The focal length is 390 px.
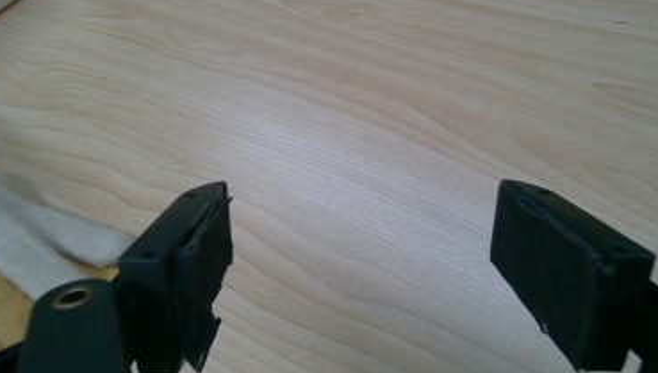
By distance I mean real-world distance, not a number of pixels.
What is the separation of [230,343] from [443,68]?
0.195 metres

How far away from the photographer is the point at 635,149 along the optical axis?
0.197m

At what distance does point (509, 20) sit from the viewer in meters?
0.254

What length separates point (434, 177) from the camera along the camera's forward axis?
20.3 cm

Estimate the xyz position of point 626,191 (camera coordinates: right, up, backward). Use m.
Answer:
(0.144, -0.003, -0.186)

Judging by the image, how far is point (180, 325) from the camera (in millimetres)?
72

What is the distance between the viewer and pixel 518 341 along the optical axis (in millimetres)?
161

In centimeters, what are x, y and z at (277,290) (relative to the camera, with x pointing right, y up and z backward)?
(-2.4, -4.9, -18.4)

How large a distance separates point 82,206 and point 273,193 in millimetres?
113

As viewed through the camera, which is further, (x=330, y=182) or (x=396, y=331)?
(x=330, y=182)

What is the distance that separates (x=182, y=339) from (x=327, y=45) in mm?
231

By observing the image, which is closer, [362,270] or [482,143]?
[362,270]

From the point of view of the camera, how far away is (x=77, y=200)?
225mm

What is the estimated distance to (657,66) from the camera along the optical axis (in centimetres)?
22.1

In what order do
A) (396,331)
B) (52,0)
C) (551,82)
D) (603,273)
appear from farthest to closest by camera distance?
1. (52,0)
2. (551,82)
3. (396,331)
4. (603,273)

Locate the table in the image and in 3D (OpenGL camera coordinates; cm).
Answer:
(414, 97), at (5.1, 5.4, -23.2)

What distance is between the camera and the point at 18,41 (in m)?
0.318

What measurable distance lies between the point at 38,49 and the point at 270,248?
276 millimetres
